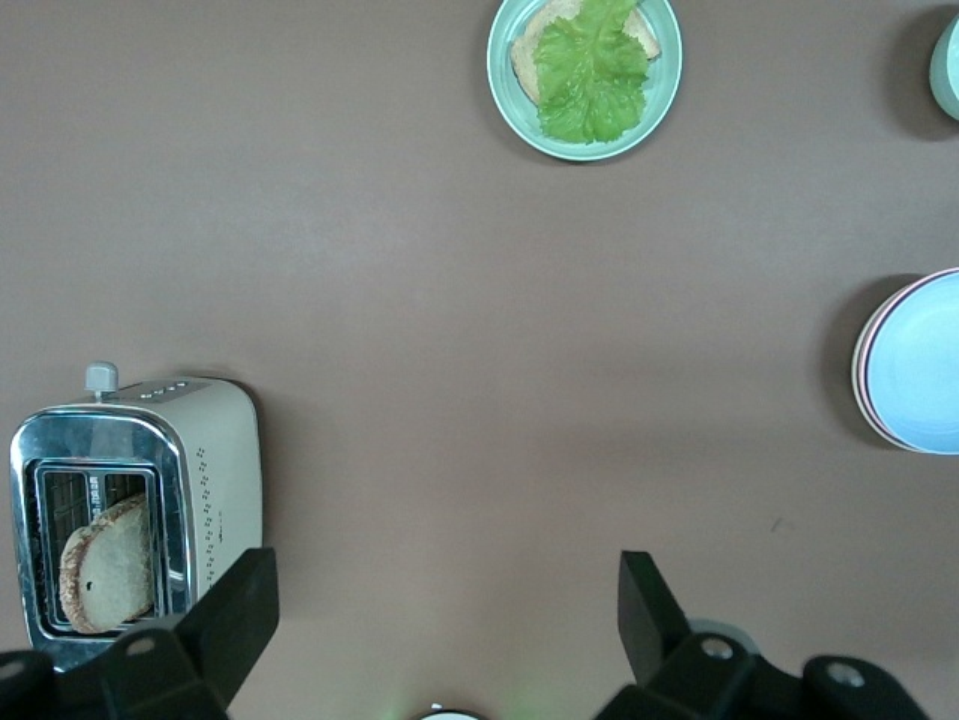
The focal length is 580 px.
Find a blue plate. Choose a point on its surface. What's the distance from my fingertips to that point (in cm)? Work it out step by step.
Where the fingertips would meet: pixel (447, 586), depth ~ 16.4 cm
Blue plate: pixel (914, 353), depth ~ 63.2 cm
Forward = object depth - fingertip depth = 63.2 - 16.4 = 46.8 cm
Right of the fingertips ~ 48.3 cm
Down from the fingertips ~ -7.7 cm
Straight-line distance = sqrt(forward**2 + right**2 + down**2) = sqrt(46.8**2 + 48.3**2 + (-7.7)**2) = 67.7 cm
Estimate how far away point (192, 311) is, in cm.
64.7
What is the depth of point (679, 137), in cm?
62.1
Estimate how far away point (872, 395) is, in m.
0.629
